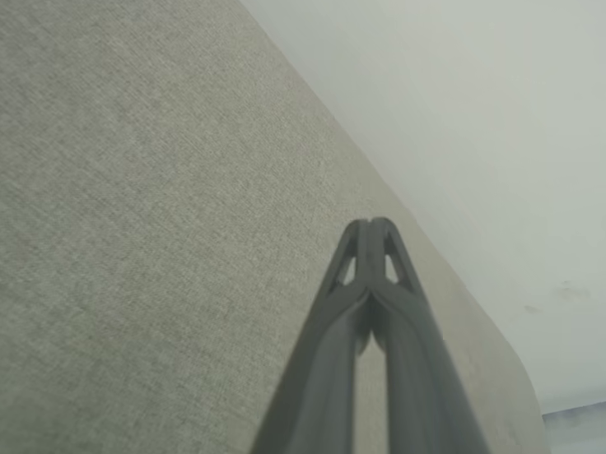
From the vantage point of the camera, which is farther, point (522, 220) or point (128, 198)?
point (522, 220)

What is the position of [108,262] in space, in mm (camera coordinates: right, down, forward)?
(-75, 14, 179)

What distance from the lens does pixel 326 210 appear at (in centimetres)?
30.9

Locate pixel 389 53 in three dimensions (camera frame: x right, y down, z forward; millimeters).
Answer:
(121, -248, 553)

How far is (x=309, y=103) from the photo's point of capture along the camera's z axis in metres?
0.364

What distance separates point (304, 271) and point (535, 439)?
0.442 metres

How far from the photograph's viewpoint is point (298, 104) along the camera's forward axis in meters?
0.346

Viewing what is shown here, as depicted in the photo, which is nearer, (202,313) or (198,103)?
(202,313)

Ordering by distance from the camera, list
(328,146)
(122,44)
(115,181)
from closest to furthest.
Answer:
(115,181)
(122,44)
(328,146)

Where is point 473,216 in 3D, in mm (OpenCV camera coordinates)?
(309, -18, 695)

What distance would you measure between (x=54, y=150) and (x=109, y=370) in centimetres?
8.8

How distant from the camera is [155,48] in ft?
0.794

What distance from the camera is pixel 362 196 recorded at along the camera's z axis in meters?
0.367

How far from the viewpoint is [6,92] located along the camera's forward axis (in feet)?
0.566

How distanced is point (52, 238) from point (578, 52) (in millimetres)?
611

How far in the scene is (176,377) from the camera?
0.595 ft

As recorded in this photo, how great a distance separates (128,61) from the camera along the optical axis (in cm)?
22.2

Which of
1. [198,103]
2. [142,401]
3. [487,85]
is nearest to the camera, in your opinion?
[142,401]

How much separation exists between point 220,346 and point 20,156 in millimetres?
109

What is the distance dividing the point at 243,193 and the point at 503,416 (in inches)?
14.34

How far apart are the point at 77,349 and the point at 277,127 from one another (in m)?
0.194

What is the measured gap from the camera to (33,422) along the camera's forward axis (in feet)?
0.478

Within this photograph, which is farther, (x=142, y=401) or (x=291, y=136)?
(x=291, y=136)
